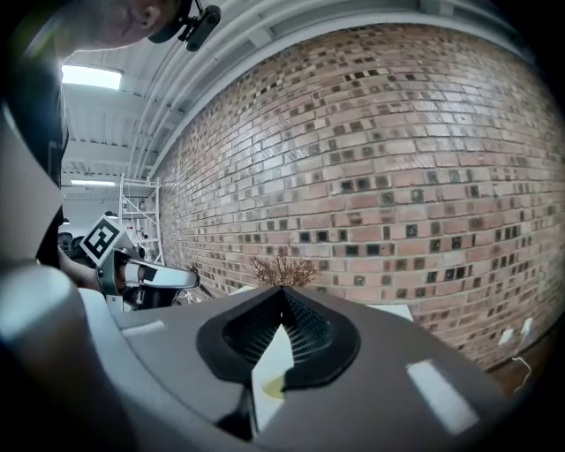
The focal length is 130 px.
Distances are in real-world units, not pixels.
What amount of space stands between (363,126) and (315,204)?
37.4 centimetres

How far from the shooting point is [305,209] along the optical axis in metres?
0.552

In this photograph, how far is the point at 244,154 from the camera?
711 millimetres

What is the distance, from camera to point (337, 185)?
1.582 ft

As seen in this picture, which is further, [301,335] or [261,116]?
[261,116]

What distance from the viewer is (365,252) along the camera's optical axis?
0.443 m

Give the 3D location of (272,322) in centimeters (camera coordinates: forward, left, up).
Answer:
(9.0, 0.9, -7.8)

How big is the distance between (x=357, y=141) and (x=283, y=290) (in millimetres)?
571

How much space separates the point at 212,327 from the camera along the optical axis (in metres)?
0.050

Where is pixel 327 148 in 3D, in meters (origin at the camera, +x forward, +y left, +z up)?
(0.489, -0.182, 0.302)

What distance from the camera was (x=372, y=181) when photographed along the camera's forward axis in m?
0.418

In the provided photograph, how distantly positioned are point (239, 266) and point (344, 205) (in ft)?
2.166

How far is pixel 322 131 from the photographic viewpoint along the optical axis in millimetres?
493

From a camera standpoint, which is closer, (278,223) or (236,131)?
(278,223)

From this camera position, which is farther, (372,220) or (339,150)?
(339,150)

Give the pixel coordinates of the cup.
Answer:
[271, 385]

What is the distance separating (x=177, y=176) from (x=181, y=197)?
329 millimetres

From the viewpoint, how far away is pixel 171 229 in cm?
136.8
